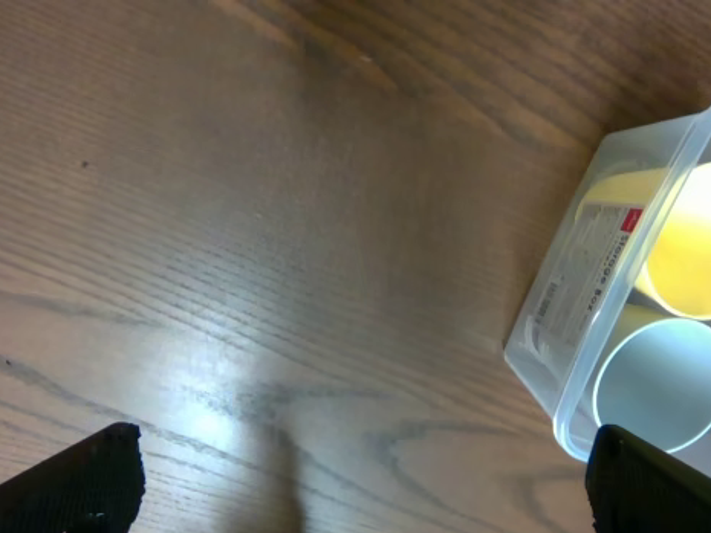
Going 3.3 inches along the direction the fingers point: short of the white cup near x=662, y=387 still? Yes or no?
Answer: Yes
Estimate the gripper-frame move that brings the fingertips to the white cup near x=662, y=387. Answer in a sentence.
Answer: Using the gripper's own axes, the move from the fingertips to the white cup near x=662, y=387 is 17.4 centimetres to the right, 10.8 centimetres down and 15.4 centimetres forward.
